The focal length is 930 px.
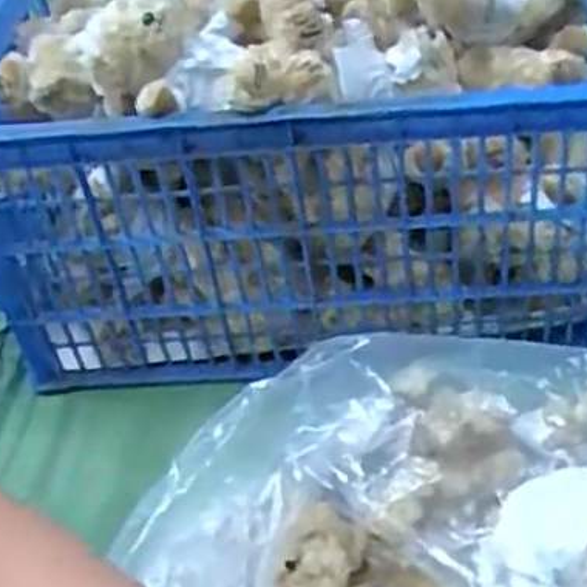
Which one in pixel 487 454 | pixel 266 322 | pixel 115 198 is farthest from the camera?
pixel 266 322

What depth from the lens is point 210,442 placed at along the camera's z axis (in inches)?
31.76

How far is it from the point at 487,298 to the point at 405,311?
0.352 ft

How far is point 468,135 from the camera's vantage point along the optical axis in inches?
38.66

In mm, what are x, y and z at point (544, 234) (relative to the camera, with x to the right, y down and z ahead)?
(301, -72, 1094)

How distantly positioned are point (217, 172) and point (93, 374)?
0.386 meters

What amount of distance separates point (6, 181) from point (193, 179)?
0.219 metres

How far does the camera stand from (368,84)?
1071mm

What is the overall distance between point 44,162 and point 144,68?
0.150 metres

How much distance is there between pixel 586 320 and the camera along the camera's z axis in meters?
1.199

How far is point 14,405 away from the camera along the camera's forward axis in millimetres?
1303

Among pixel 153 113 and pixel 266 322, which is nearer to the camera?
pixel 153 113

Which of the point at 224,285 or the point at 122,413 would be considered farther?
the point at 122,413

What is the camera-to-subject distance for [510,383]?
0.879 metres

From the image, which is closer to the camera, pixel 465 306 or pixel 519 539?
pixel 519 539

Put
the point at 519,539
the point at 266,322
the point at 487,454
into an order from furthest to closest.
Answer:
the point at 266,322
the point at 487,454
the point at 519,539

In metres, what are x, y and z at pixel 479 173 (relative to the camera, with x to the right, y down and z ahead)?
(0.227, -0.147, 1.115)

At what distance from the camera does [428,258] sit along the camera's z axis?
1135 millimetres

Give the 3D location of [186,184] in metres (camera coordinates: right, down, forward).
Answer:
(-0.124, -0.127, 1.079)

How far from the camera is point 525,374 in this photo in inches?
34.62

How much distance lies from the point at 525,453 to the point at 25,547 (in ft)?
1.939

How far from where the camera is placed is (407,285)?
117.9 cm

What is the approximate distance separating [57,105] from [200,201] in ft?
0.669
